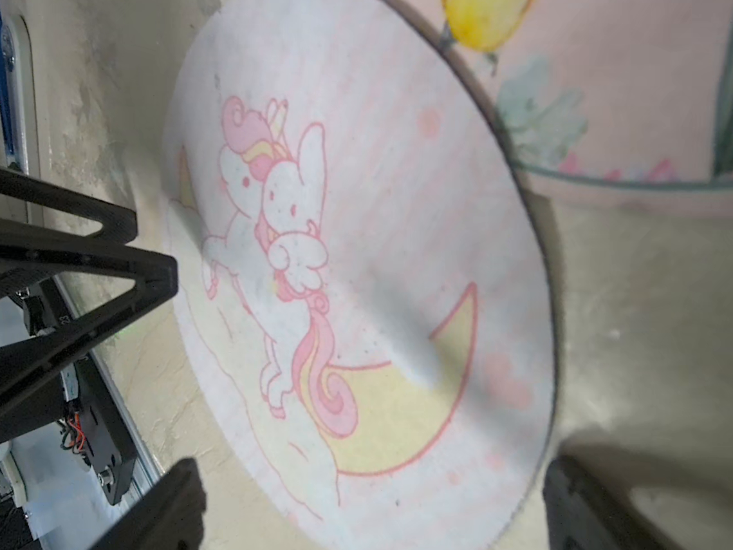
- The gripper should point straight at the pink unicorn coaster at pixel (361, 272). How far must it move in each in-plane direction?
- left 5 mm, up 23 mm
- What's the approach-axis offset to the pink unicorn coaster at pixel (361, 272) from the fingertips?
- about 48 mm
